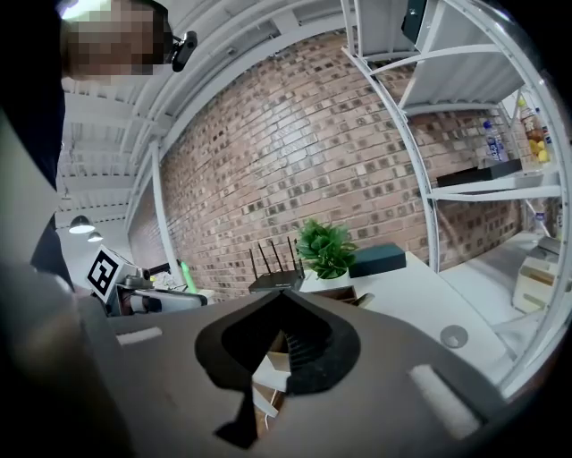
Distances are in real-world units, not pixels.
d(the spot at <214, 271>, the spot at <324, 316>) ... 49.6 in
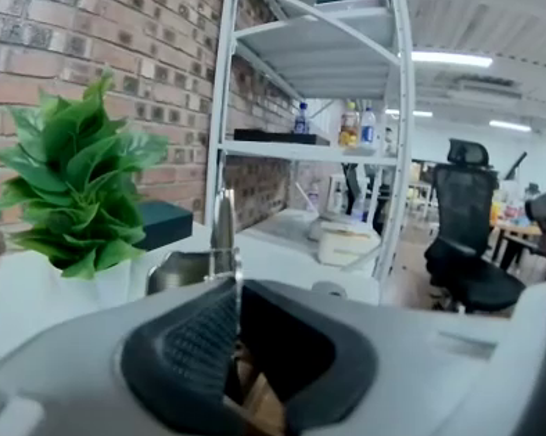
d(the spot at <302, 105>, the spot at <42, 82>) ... 34.8 in
